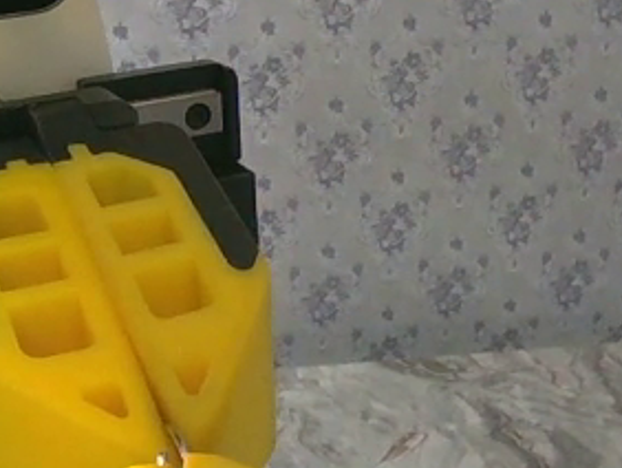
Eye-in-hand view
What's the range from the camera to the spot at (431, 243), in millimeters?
782
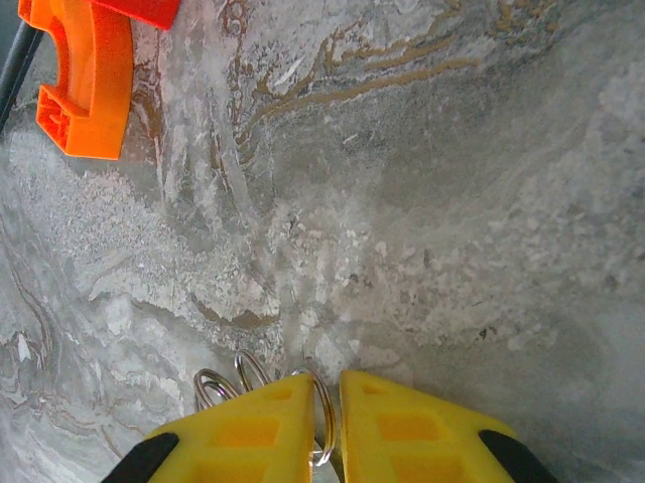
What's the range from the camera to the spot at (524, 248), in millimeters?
69
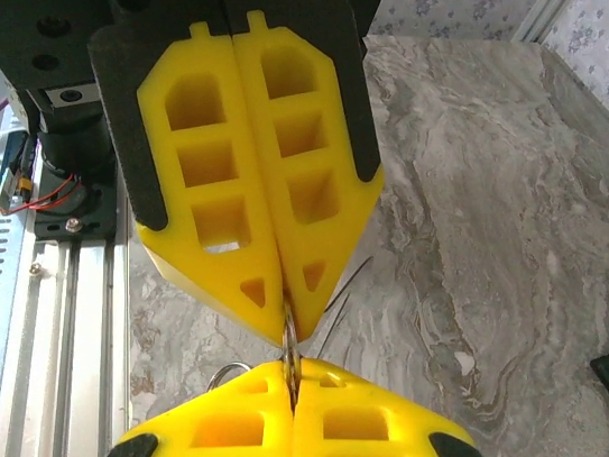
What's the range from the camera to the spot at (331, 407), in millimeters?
73
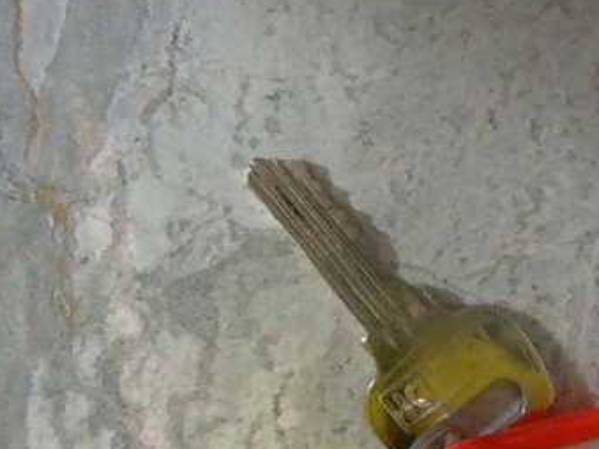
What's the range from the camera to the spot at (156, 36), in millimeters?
97
